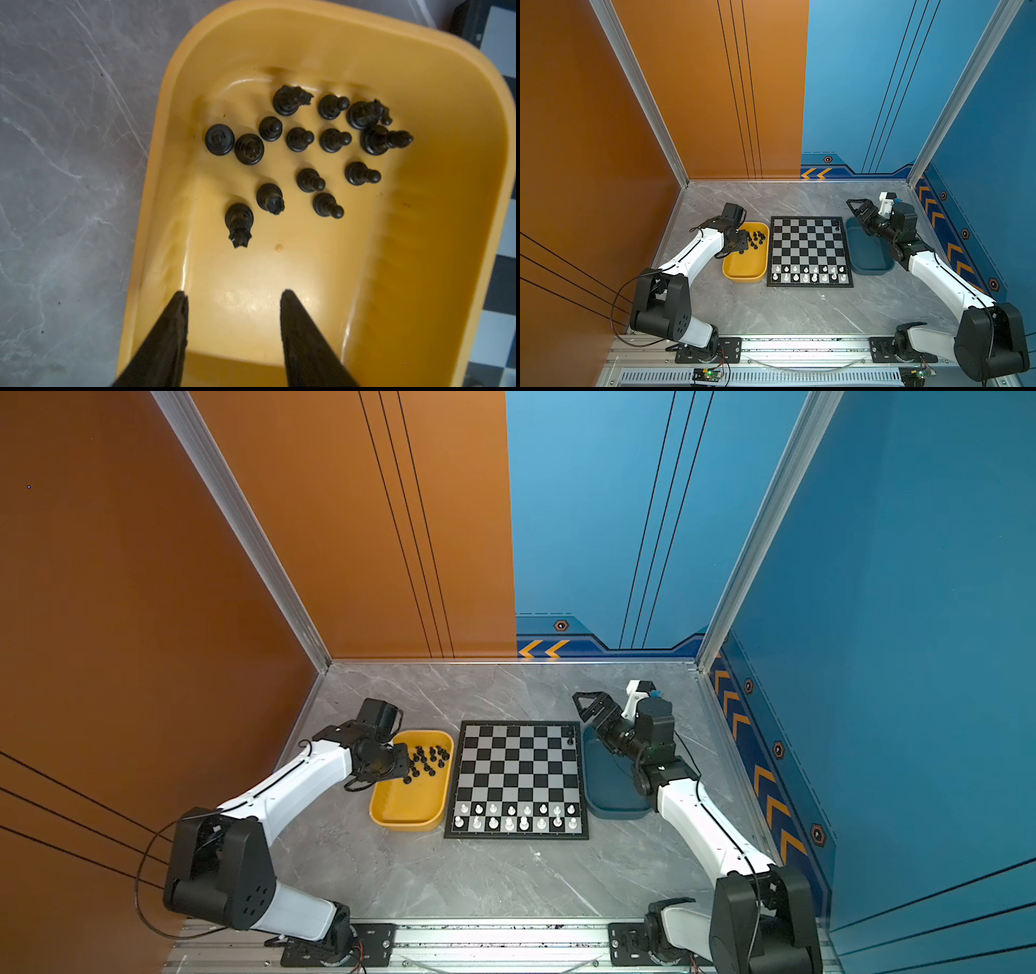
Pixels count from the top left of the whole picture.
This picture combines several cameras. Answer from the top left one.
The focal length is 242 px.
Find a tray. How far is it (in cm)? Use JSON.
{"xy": [422, 254], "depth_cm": 14.9}
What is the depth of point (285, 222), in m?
0.172
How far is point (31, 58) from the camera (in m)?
0.162
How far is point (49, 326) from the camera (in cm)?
17.6
